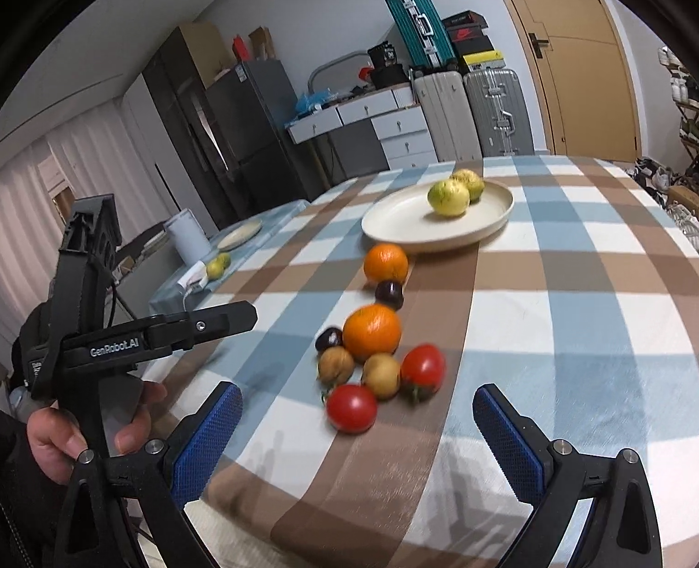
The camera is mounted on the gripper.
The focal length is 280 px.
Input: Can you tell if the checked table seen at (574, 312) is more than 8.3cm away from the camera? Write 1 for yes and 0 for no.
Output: 1
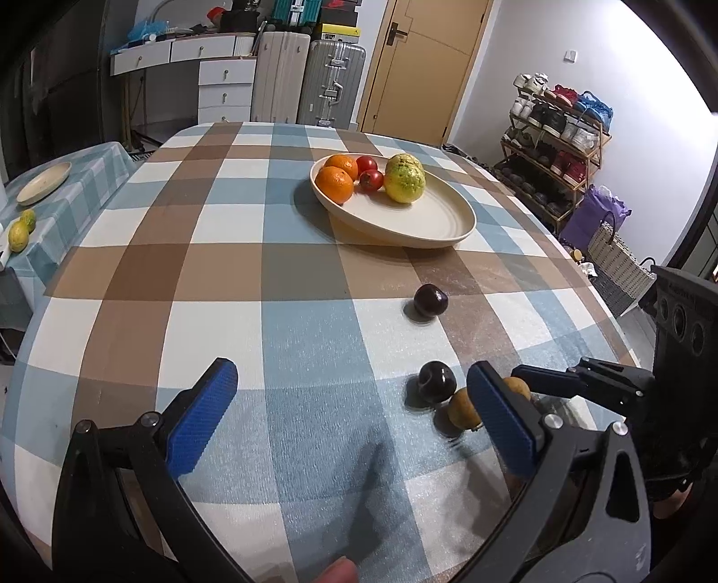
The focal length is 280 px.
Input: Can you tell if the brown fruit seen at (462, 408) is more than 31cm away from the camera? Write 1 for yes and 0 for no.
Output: 0
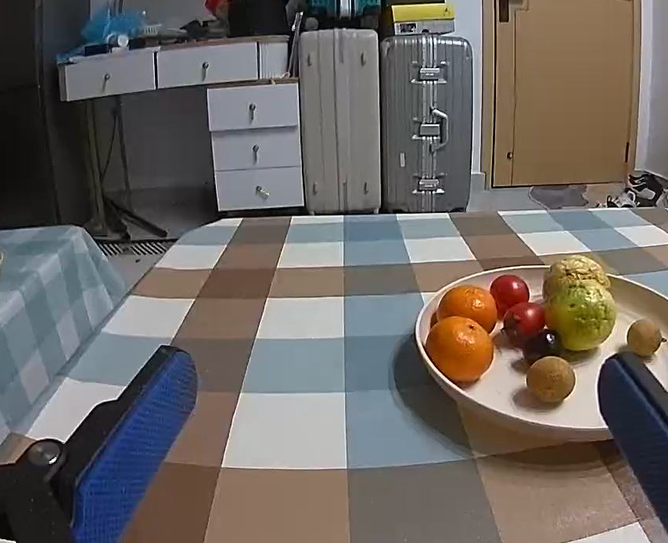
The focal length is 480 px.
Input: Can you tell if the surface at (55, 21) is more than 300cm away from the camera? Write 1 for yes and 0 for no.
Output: 0
